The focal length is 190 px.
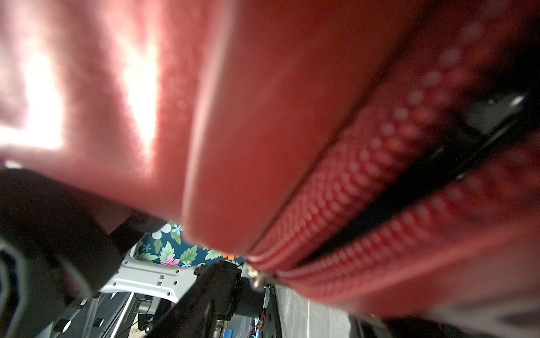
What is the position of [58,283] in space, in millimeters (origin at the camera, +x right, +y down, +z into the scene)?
(-82, 41, 69)

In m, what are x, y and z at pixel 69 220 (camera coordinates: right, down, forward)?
(-0.074, 0.019, 0.066)

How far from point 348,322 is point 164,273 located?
359 mm

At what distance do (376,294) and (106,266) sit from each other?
0.10 meters

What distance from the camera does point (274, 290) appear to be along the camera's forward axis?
15.00 inches

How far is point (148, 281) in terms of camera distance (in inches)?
14.33

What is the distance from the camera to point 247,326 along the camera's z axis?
39.6 cm

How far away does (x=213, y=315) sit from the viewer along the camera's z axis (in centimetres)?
8.3

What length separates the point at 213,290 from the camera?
0.08m

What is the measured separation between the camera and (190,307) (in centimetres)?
6.4

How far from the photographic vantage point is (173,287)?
0.36 metres

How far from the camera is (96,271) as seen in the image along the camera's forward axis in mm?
70
